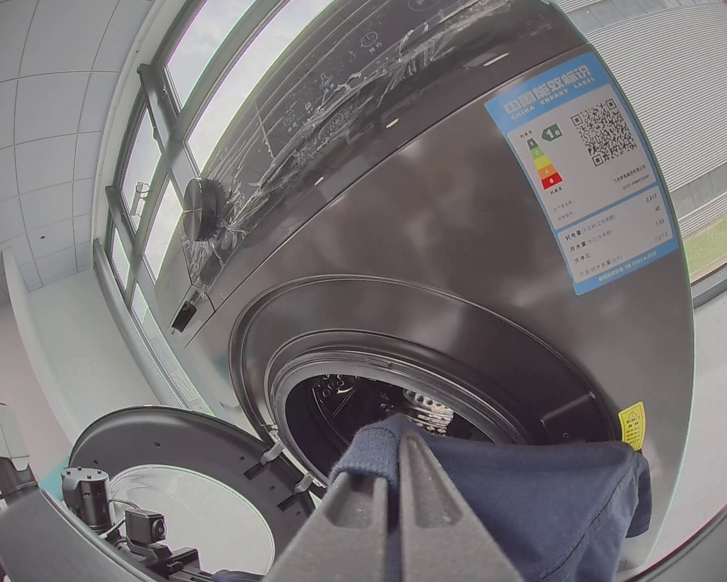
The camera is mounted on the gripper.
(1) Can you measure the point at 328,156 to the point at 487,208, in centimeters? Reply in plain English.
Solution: distance from the point at 328,156 to the point at 487,208 is roughly 10.4 cm
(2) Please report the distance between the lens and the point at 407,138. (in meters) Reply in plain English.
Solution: From the viewpoint of this photo, the point at 407,138 is 0.130 m away.
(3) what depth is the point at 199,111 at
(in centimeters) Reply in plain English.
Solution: Along the camera's viewing axis, the point at 199,111 is 113.0 cm out.
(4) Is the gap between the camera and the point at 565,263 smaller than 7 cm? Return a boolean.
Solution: False
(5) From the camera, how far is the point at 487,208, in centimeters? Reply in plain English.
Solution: The point at 487,208 lies at roughly 12.5 cm from the camera.
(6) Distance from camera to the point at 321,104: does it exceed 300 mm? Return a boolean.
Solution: False
